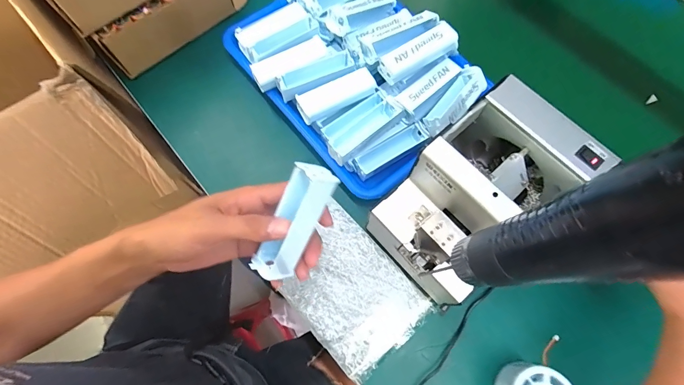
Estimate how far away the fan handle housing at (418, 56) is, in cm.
42.8
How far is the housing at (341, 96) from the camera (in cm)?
43.7
